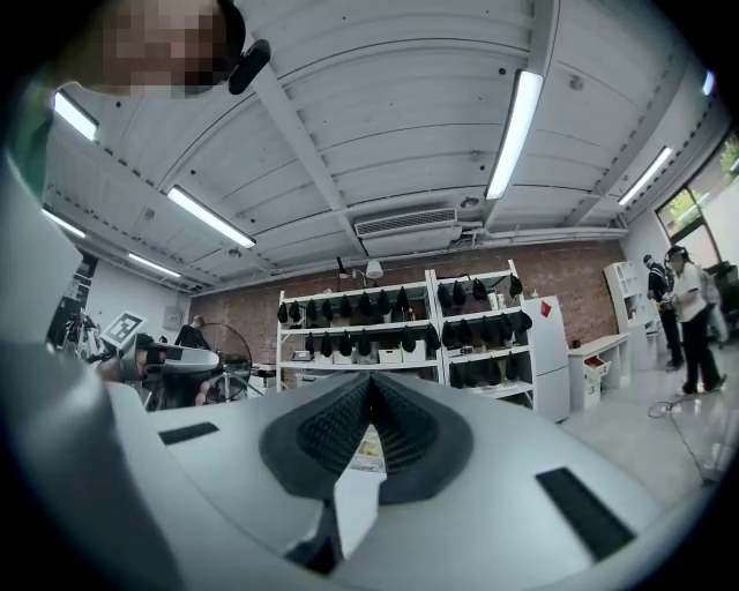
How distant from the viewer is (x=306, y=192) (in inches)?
79.76

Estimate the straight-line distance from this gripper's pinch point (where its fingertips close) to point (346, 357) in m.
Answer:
2.11

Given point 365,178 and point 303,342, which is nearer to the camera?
point 365,178

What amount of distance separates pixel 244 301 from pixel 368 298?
3.47 metres

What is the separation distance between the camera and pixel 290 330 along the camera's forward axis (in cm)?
237.6

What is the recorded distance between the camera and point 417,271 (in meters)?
2.92

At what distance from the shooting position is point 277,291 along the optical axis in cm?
358.0

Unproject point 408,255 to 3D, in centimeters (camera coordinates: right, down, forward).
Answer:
(68.2, -60.8, 289.9)

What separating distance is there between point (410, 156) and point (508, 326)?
2187 mm

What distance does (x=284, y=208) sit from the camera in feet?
7.38

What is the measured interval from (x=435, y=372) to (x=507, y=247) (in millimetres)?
2569

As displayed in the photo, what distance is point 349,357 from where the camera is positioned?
6.734 feet

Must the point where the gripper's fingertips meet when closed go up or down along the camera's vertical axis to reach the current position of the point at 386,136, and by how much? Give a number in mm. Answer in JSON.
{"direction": "up", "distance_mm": 1598}

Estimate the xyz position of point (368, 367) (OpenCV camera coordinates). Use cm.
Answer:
(0.5, 89.0, 191.1)

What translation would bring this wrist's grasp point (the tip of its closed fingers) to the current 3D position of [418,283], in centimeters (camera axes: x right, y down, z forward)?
(63.3, -14.9, 200.8)

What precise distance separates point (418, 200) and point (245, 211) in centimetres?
258.0

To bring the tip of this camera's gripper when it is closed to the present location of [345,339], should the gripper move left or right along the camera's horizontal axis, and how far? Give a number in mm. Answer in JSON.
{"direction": "left", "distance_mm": 268}

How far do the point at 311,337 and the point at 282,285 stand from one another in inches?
77.45

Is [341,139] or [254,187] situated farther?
[254,187]

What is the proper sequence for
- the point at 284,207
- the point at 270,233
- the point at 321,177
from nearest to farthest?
the point at 321,177 < the point at 284,207 < the point at 270,233

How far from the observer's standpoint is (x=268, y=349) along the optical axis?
3249 mm

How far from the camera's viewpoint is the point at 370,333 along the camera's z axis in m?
2.45

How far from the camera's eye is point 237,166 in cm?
146.3

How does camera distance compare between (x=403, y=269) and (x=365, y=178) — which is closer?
(x=365, y=178)

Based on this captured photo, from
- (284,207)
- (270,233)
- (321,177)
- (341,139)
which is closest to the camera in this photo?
(341,139)

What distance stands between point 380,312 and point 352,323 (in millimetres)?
415

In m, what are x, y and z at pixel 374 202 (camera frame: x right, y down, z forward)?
(0.083, -1.183, 2.167)
